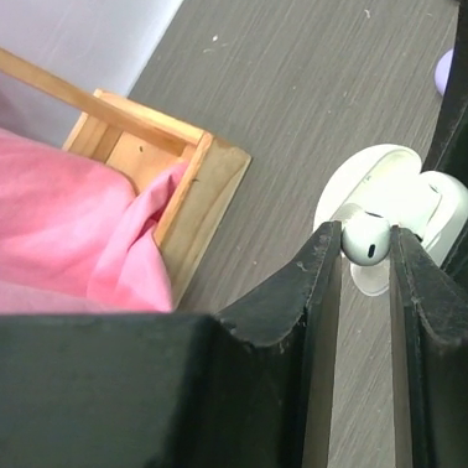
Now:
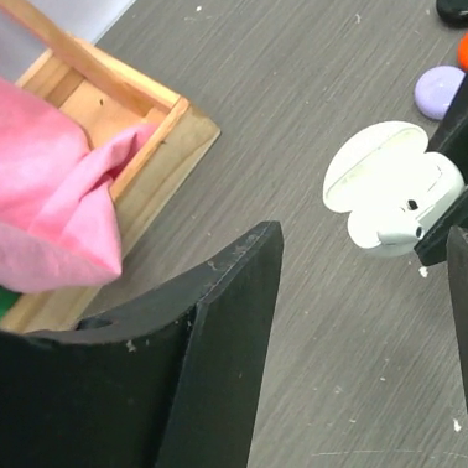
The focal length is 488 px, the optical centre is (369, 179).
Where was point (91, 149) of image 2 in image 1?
[135, 197]
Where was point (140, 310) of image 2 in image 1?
on the gripper
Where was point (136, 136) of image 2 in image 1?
[172, 178]
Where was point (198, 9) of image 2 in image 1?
[214, 39]
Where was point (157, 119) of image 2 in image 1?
[190, 157]
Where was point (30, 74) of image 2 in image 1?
[73, 137]
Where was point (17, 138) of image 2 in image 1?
[68, 199]
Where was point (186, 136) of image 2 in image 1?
[216, 169]
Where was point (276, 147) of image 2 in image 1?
[306, 164]
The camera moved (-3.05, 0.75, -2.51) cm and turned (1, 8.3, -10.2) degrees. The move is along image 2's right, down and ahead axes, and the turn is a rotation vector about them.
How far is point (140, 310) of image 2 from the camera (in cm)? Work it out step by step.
Match in image 1: it moves with the camera, so can't triangulate
Depth ≈ 8.1 cm
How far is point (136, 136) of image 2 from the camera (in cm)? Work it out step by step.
Match in image 1: (172, 178)
Lens distortion: small
Corrected for the turn = (172, 178) rotated by (-1, -8.3, 10.2) degrees = (87, 143)
Parallax in x = 87 − 136 = -49 px
Pixels from centre = 87 − 369 = -282 px
Depth = (focal length × move right − pixels from centre × move ahead) / parallax = (488 × (-3.05) − (-282) × (-2.51)) / (-49) = (-1488.4 − 707.82) / (-49) = -2196.22 / (-49) = 44.8 cm
